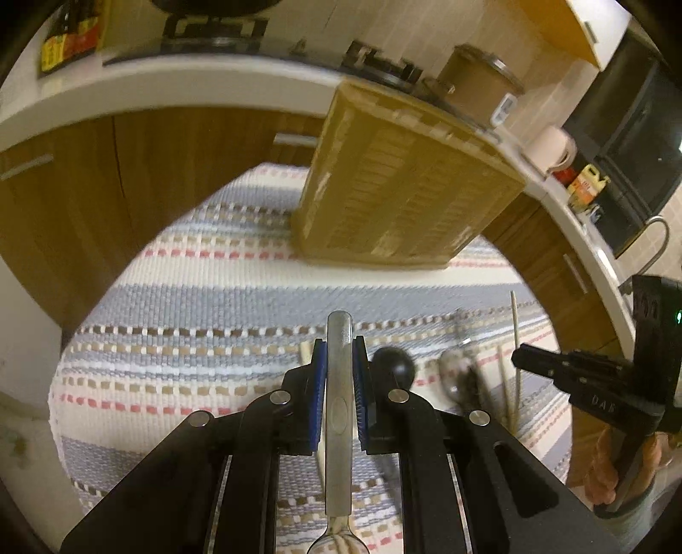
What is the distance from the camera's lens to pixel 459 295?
0.922 ft

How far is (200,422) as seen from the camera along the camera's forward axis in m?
0.066

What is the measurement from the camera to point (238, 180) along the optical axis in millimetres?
261

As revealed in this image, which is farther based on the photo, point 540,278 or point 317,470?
point 540,278

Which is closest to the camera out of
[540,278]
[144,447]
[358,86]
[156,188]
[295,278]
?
[144,447]

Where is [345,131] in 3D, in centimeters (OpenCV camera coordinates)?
(0.3, -8.8, 13.5)

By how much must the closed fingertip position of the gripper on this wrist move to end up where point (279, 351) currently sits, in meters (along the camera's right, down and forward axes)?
(-0.044, 0.015, 0.051)

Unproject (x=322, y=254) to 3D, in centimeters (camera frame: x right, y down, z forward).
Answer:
(-1.6, -2.4, 22.7)

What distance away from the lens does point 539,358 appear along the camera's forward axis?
15.9 centimetres

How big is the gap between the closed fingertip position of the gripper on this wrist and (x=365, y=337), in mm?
85

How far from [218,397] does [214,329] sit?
0.049 m

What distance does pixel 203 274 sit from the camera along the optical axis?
0.190 m

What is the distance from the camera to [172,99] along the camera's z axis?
0.196 meters

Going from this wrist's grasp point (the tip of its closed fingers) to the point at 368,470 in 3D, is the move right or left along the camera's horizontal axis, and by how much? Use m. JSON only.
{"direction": "right", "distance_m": 0.020}

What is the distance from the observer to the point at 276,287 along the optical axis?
0.208 meters

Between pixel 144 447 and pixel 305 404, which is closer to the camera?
pixel 305 404

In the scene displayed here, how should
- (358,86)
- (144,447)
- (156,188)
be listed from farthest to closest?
(156,188), (358,86), (144,447)

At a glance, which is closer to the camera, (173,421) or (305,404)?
(305,404)

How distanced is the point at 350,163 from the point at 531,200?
0.824m

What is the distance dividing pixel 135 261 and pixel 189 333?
0.085m

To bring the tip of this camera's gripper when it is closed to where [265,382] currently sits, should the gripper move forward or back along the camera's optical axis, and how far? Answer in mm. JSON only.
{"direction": "forward", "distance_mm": 35}

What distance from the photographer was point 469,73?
1.721 feet

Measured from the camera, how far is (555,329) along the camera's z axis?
64.1 centimetres

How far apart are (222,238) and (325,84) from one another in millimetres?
220

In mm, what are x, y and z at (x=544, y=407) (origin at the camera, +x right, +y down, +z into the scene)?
(269, 165, 239)

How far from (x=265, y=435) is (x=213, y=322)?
0.433 ft

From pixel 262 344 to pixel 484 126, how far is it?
2.862ft
